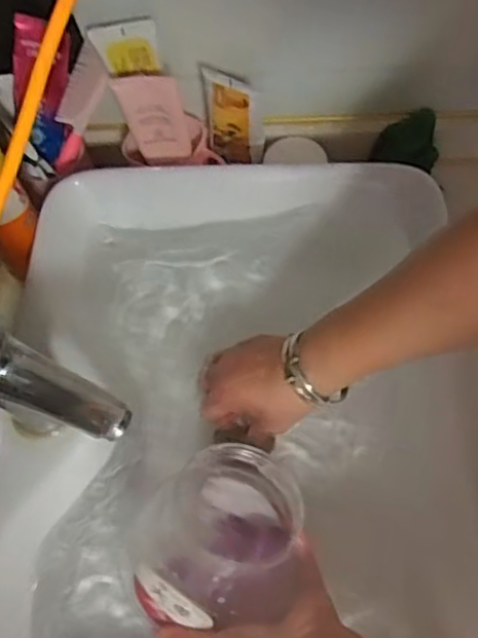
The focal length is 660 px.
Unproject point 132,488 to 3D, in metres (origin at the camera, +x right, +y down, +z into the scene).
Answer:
(-0.085, 0.137, 0.533)

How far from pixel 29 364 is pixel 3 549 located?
0.490 feet

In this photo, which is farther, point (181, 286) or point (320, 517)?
point (181, 286)

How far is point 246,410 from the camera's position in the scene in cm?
50.5

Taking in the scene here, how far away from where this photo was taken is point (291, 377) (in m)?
0.482

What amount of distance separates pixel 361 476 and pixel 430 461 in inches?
2.32

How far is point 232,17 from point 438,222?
0.845 feet

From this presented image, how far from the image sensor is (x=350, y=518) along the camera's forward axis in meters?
0.517

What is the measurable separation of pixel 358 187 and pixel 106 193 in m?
0.221

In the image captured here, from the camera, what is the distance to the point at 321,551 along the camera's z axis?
1.636 ft

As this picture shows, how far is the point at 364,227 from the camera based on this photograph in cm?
60.2

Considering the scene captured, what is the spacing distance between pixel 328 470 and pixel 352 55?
1.256 ft

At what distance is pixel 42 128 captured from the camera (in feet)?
2.048

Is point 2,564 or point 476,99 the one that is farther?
point 476,99

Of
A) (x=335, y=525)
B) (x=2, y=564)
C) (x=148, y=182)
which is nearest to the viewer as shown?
(x=2, y=564)

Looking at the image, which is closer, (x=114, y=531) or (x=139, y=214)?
(x=114, y=531)

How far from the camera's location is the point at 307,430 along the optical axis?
0.553 meters

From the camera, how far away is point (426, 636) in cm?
45.7

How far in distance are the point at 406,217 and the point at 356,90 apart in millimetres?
152

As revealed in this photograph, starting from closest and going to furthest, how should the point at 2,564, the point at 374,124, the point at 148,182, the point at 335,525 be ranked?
the point at 2,564 → the point at 335,525 → the point at 148,182 → the point at 374,124

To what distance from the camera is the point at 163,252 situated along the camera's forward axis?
2.081 ft

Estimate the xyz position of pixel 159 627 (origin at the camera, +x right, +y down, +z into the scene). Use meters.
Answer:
(-0.053, 0.209, 0.444)

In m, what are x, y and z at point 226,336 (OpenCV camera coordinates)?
(-0.010, 0.017, 0.608)
